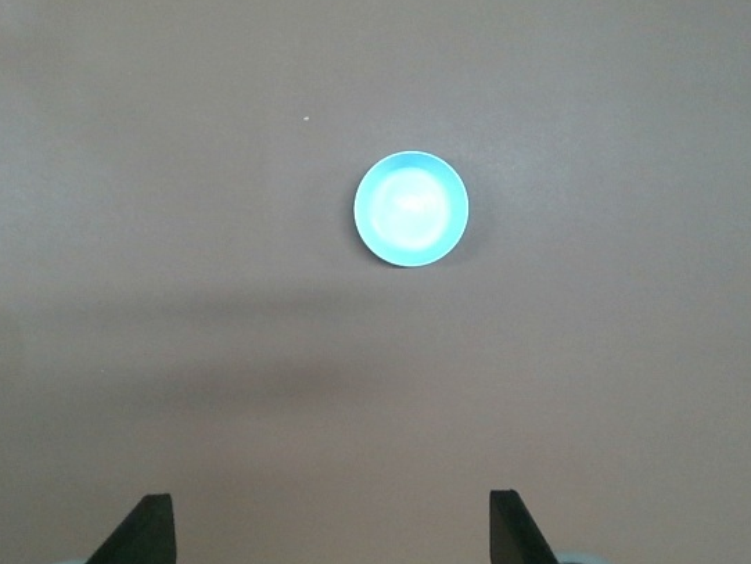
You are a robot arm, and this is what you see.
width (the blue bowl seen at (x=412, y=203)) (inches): 4.8
